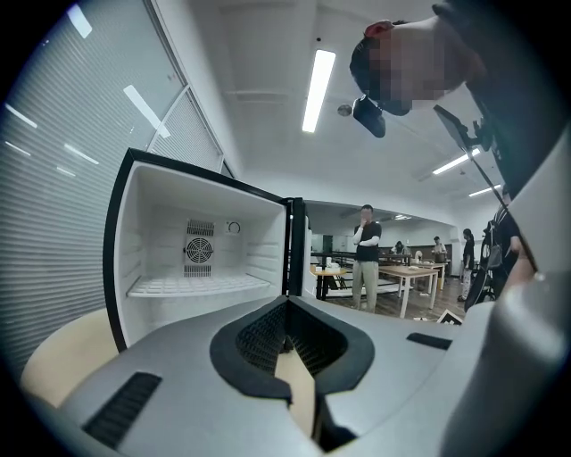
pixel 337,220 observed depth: 152 in
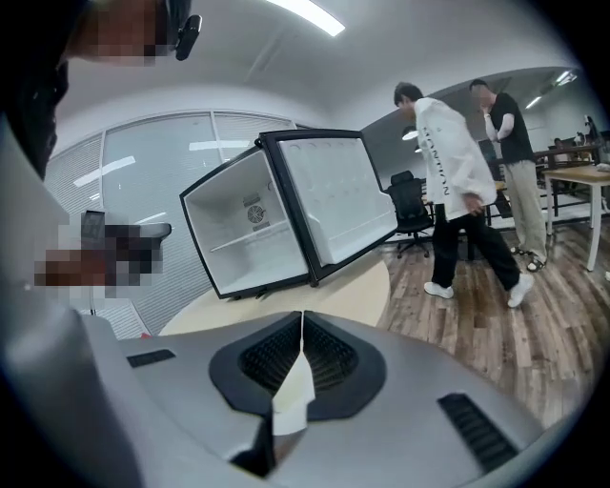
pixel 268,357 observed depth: 3 in
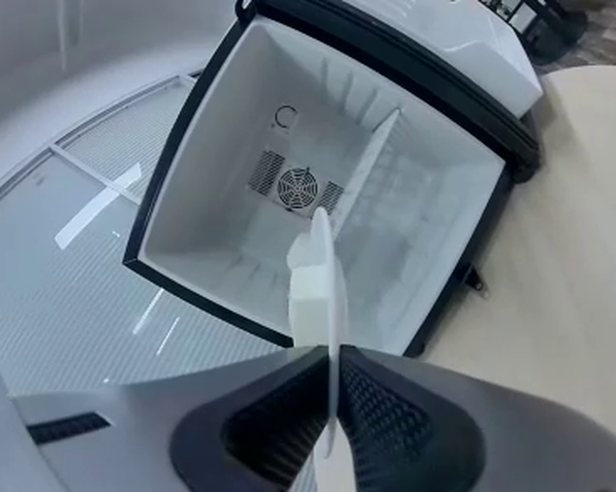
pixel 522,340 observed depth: 9 in
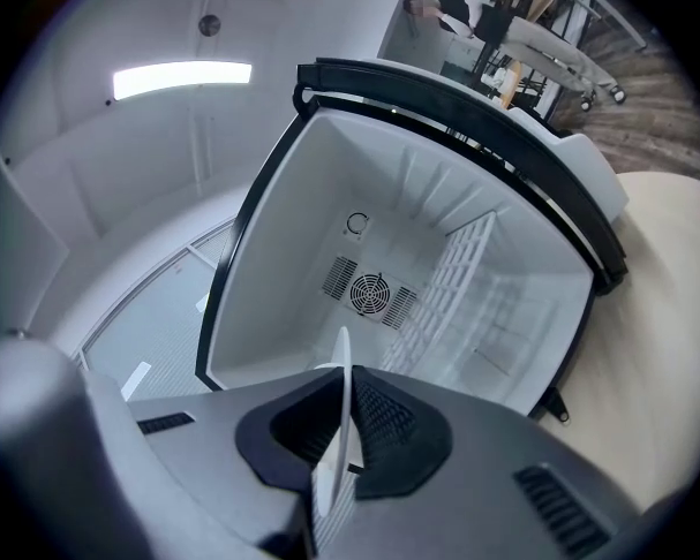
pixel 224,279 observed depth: 7 in
